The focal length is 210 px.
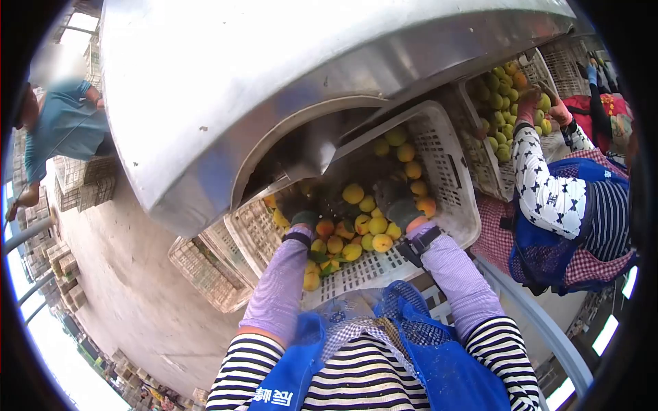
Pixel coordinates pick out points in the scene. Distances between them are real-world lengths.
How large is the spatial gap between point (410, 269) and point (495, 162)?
34.3cm

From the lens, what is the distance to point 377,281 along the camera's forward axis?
1.570 feet

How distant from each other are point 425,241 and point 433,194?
11.71 inches

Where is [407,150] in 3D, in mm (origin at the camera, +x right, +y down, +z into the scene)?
(255, -162, 593)

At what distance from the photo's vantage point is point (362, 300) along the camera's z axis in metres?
0.37

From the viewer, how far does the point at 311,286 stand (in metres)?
0.58

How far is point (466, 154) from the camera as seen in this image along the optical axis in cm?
50.0

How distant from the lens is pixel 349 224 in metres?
0.66

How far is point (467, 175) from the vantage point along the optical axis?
38.9 cm

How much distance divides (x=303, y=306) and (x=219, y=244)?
0.66 m

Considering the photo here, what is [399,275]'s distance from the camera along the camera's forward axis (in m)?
0.46

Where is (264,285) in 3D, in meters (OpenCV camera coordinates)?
(-0.099, 0.135, 0.320)

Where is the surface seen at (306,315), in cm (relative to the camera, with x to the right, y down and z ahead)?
(-3.2, 20.1, 33.7)

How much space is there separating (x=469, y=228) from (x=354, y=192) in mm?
351

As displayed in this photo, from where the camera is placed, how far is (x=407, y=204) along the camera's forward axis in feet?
1.34

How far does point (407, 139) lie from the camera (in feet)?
1.89
